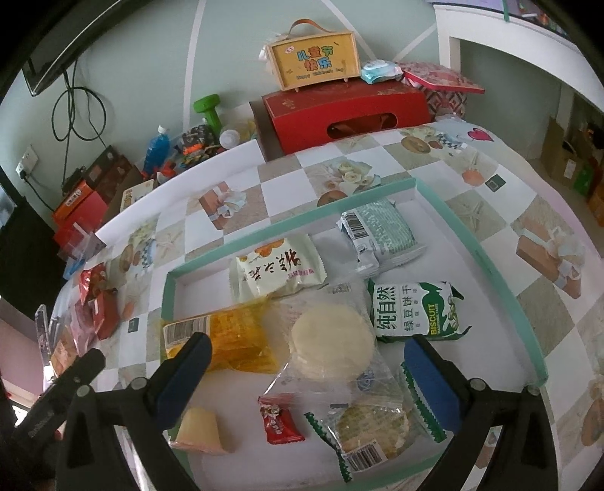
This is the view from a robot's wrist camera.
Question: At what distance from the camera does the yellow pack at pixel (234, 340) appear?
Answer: around 6.0 in

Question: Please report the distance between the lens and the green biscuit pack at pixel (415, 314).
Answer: around 5.7 in

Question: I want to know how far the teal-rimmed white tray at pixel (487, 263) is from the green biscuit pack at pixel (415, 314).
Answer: around 3.2 in

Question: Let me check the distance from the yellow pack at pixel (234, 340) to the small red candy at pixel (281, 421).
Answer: around 2.7 in

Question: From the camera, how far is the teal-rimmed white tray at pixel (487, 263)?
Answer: around 5.9 in

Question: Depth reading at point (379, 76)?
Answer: around 14.8 in

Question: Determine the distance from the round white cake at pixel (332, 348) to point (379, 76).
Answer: around 22.0 in

